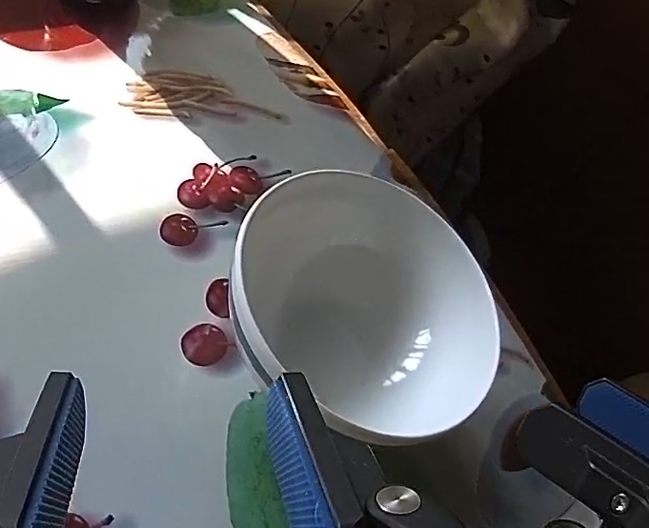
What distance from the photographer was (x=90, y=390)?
0.676ft

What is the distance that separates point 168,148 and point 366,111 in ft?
1.018

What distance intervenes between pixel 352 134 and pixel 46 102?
181mm

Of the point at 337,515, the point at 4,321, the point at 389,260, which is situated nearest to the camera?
the point at 337,515

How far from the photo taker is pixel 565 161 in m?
0.905

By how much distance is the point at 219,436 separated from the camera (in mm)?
220

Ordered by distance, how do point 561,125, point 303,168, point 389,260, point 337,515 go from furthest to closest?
point 561,125 > point 303,168 > point 389,260 > point 337,515

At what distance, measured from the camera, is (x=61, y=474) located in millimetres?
89

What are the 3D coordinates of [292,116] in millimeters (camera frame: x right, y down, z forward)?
(-17, -87, 341)

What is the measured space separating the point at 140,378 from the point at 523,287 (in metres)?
0.909

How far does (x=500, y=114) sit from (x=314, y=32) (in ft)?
1.635

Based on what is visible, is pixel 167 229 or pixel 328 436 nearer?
pixel 328 436

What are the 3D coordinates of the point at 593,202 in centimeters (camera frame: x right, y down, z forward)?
(45.6, -9.5, 90.6)

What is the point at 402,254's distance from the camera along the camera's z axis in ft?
0.826

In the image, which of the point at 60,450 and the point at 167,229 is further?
the point at 167,229

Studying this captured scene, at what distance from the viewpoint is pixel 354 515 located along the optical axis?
8.0cm

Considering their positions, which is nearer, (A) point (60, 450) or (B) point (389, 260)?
(A) point (60, 450)

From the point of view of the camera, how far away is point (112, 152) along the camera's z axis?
0.891 ft

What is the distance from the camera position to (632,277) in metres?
0.907

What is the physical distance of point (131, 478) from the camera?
196mm

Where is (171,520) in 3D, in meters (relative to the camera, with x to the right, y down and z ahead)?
(-0.051, 0.094, 0.194)

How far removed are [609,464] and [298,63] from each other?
0.317 meters

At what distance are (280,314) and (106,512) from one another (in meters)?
0.100
